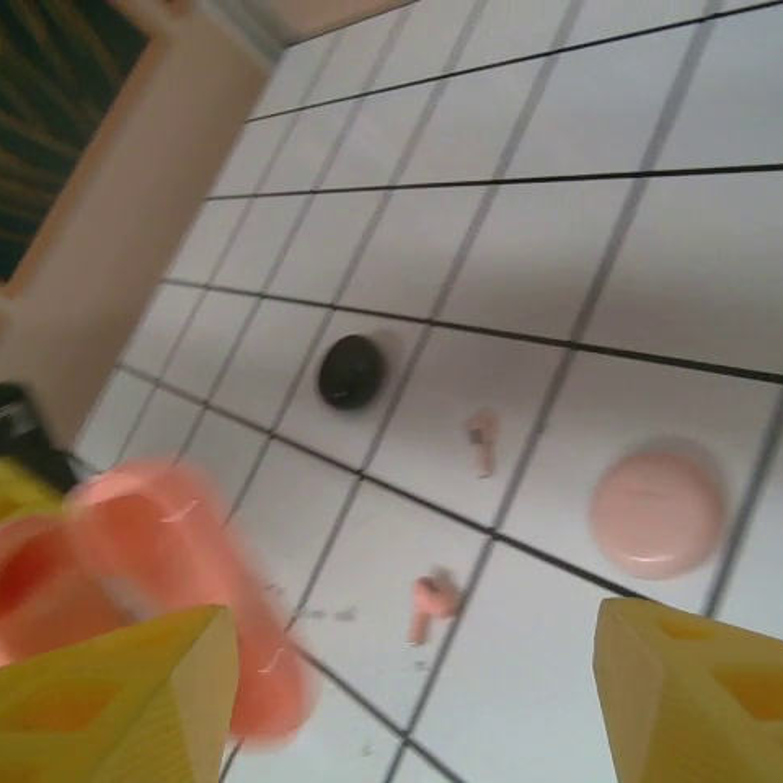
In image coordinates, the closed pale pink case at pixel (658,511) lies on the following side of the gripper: right.
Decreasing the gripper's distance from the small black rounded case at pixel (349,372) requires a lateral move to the left.
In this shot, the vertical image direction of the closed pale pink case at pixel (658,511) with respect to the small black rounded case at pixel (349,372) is down.
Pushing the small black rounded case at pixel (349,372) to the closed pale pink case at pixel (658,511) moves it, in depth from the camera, closer
